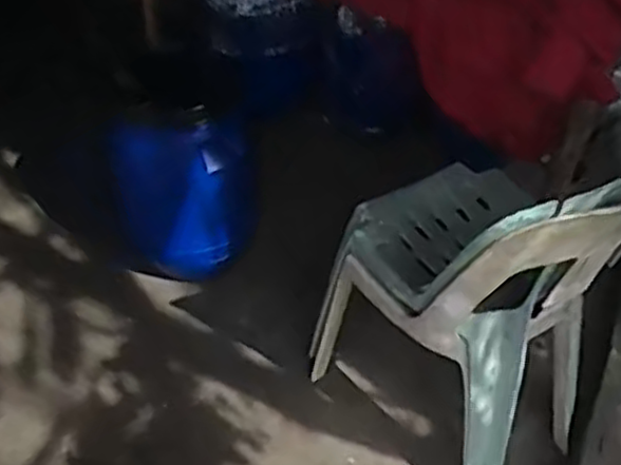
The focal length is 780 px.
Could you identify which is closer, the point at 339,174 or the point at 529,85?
the point at 529,85

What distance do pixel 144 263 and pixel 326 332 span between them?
0.503 m

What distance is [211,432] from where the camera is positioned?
1.572 metres

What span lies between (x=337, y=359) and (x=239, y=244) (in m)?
0.353

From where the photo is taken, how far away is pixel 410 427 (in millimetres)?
1577

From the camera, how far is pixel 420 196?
4.864 ft

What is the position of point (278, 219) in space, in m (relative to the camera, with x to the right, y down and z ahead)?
(-0.072, -0.029, 1.805)

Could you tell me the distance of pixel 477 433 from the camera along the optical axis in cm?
142.0

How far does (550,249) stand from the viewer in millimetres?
1091

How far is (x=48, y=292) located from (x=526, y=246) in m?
1.223

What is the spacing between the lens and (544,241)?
1064 millimetres

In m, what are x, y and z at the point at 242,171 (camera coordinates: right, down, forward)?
(-0.144, -0.132, 1.686)

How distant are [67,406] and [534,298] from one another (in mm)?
970

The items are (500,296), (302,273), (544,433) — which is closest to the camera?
(500,296)

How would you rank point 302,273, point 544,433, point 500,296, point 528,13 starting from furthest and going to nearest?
point 302,273 → point 544,433 → point 528,13 → point 500,296

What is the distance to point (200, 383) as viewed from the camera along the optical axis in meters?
1.675

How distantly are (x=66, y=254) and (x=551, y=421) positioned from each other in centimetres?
116.6

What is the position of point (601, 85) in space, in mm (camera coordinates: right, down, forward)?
(537, -270, 1396)

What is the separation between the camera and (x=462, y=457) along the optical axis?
1459 mm

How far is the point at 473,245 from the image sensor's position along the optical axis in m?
1.086

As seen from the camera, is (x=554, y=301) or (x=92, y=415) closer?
(x=554, y=301)

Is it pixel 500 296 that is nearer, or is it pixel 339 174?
pixel 500 296

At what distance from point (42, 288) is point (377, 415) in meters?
0.844
